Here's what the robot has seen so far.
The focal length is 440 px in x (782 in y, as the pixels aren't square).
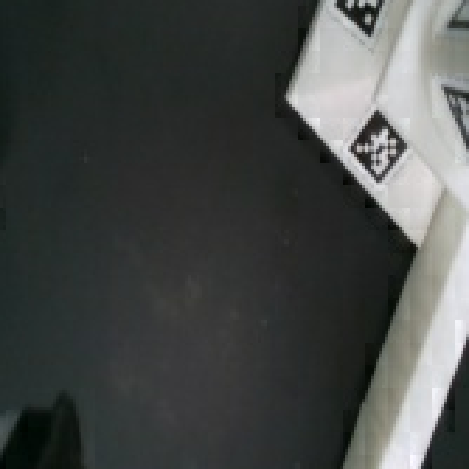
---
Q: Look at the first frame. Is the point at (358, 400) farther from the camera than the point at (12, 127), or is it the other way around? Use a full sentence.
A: In terms of distance to the camera, between the point at (358, 400) and the point at (12, 127) the larger belongs to the point at (358, 400).
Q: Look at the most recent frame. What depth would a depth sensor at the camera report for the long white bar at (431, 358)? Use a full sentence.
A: Seen from the camera, the long white bar at (431, 358) lies at a depth of 0.225 metres.
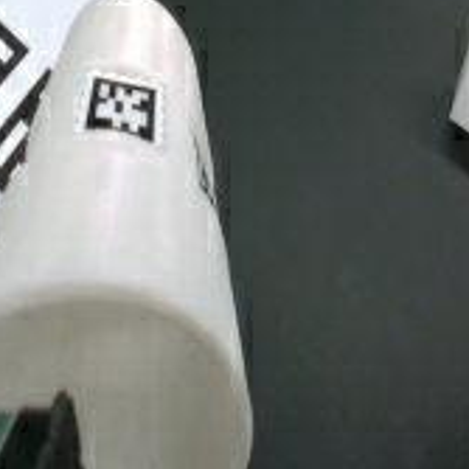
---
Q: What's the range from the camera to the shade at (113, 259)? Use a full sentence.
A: As far as I can tell, the shade at (113, 259) is 0.108 metres from the camera.
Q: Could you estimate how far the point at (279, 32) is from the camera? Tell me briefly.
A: The point at (279, 32) is at a depth of 0.277 metres.
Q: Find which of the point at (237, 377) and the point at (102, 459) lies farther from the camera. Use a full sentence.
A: Looking at the point at (237, 377) and the point at (102, 459), the one further back is the point at (102, 459).
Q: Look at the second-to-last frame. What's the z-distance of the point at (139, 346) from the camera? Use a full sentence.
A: The photo places the point at (139, 346) at a depth of 0.238 metres.
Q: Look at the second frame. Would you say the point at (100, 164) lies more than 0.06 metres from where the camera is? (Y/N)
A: Y
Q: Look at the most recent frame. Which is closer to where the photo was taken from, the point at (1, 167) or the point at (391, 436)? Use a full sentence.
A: From the camera's viewpoint, the closer of the point at (1, 167) and the point at (391, 436) is the point at (391, 436).
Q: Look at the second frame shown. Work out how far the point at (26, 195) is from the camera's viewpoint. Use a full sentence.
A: The estimated depth of the point at (26, 195) from the camera is 0.124 metres.
